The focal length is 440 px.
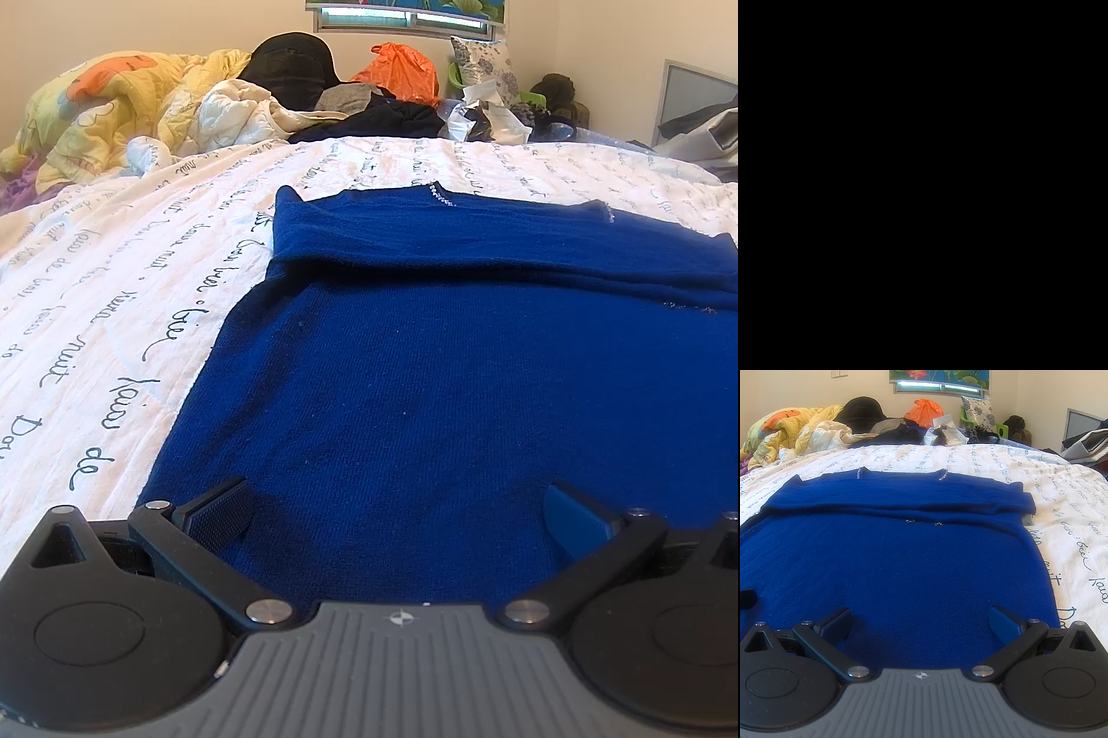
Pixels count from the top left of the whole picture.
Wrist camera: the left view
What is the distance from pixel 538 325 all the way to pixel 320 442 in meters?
0.134

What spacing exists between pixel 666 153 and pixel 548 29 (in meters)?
1.441

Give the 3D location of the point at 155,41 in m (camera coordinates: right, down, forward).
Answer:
(-1.029, -1.525, 1.436)

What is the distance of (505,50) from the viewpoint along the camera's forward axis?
2029 mm

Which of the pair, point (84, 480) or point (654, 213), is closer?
point (84, 480)

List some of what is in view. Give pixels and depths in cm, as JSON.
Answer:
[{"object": "yellow quilt", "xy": [111, 104], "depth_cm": 65.0}, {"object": "black hat", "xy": [288, 60], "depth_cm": 82.9}, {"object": "orange bag", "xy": [400, 69], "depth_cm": 133.4}]

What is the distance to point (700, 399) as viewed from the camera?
17.2 centimetres

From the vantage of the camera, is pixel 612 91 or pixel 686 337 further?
pixel 612 91

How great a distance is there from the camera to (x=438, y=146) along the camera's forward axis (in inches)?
24.88

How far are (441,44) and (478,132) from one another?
1.846m

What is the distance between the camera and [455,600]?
11.4cm

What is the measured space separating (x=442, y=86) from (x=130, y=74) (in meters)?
2.025

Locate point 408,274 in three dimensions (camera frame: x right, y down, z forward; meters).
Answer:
(0.024, -0.058, 0.264)

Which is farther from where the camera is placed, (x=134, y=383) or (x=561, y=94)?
(x=561, y=94)

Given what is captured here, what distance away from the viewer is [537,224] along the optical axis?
0.338 m

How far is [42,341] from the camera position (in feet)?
0.768

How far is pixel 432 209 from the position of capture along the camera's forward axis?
1.168 feet

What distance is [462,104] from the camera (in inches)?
31.02
